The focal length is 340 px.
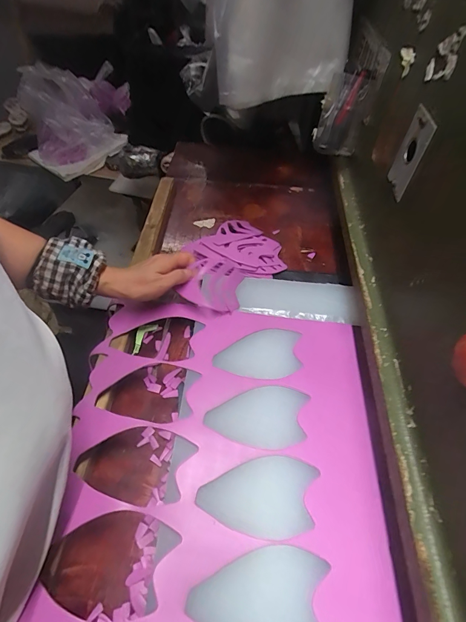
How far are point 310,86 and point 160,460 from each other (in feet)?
2.236

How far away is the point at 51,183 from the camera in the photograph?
1.853 metres

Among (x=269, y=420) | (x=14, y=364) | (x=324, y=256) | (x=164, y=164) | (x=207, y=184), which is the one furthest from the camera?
(x=164, y=164)

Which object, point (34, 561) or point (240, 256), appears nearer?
point (34, 561)

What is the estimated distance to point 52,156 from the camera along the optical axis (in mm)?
1123

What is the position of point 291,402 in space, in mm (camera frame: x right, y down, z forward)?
(73, 115, 425)

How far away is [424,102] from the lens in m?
0.368

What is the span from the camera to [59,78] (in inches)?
45.58

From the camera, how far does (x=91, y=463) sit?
1.352ft

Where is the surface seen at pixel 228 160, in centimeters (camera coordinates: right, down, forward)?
(-1.2, -41.2, 93.2)

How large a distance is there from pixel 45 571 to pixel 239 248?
49.1cm

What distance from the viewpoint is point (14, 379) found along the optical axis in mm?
225

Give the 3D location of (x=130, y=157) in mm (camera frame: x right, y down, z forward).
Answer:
(-271, -405, 895)

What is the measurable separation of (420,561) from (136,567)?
26.6cm

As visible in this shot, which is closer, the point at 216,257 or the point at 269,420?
the point at 269,420

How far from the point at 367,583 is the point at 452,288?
1.279 ft

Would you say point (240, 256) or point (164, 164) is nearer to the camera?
point (240, 256)

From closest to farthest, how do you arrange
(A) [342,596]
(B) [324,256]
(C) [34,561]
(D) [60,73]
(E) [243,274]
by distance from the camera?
1. (C) [34,561]
2. (A) [342,596]
3. (E) [243,274]
4. (B) [324,256]
5. (D) [60,73]

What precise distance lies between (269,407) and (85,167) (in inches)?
42.04

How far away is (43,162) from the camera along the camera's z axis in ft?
3.708

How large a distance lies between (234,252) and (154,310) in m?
0.178

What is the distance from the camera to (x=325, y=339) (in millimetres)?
489

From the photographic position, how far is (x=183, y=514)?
342 millimetres
